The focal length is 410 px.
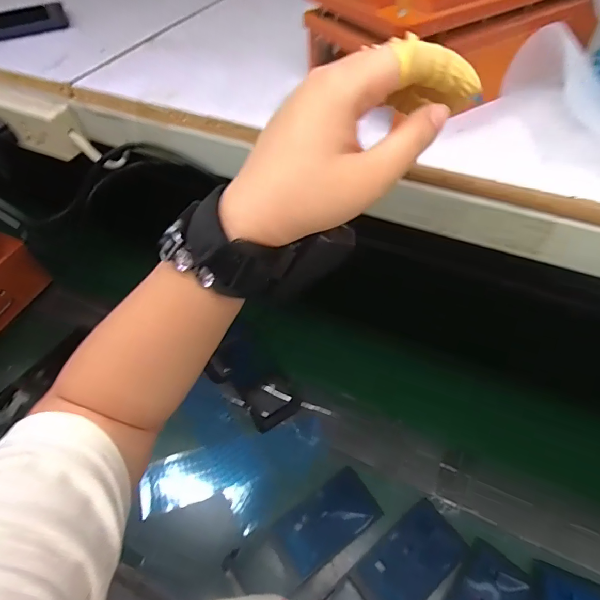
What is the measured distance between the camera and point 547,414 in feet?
1.952

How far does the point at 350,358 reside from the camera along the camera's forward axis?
67.2 centimetres

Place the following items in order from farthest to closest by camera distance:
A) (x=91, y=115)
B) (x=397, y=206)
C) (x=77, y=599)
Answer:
1. (x=91, y=115)
2. (x=397, y=206)
3. (x=77, y=599)

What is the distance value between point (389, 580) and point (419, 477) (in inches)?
5.77

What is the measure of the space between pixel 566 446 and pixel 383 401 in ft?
0.841

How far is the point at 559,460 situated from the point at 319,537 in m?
0.351

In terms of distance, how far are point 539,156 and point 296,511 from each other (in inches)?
20.45

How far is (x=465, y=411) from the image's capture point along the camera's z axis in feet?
2.085

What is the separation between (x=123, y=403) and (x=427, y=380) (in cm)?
50.8

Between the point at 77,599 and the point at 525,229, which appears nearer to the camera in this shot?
the point at 77,599

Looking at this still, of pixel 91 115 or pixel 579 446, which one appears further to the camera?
pixel 579 446

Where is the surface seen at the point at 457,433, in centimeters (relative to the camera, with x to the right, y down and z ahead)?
(24.4, 20.5, 62.9)

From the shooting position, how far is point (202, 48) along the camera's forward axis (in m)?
0.483

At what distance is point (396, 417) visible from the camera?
0.652m

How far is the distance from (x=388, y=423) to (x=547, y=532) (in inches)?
9.71

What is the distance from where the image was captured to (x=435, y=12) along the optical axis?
270 mm

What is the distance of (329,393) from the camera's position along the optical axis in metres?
0.662

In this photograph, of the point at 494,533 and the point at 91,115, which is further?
the point at 494,533

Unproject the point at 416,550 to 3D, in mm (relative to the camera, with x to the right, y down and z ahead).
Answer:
(153, 325, 536)

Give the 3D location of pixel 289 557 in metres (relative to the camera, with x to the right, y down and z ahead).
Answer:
(-0.012, 0.337, 0.539)

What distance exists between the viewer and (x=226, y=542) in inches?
22.43

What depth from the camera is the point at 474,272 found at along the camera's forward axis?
0.652m

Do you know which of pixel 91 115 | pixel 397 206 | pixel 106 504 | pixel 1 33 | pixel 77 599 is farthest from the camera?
pixel 1 33
